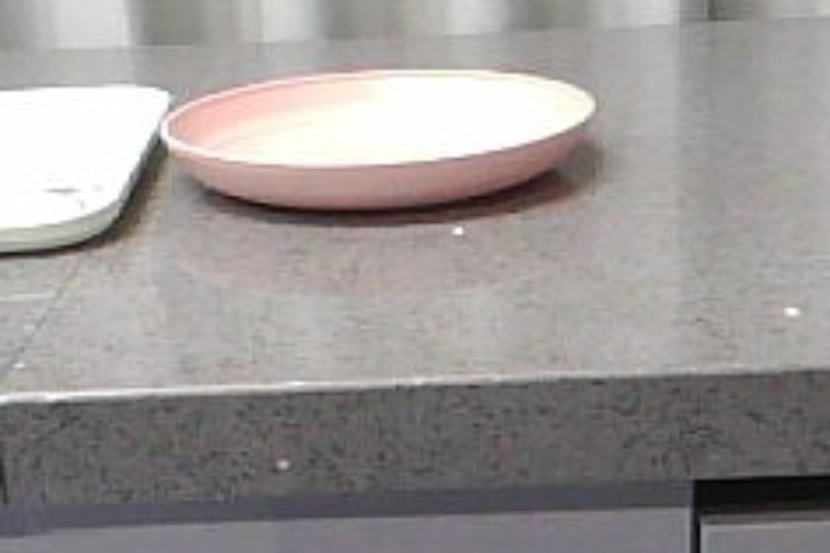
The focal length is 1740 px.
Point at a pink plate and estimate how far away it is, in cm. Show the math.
Position in the image: (376, 134)
Edge pixels: (166, 140), (576, 140)
Size in the image = 576 − 166 = 410 px
Actual size ≈ 18.4 cm
Depth = focal length × actual size ÷ size in the image = 1740 × 18.4 ÷ 410 = 78.1 cm
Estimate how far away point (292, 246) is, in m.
0.690
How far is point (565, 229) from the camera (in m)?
0.699
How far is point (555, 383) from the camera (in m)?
0.548
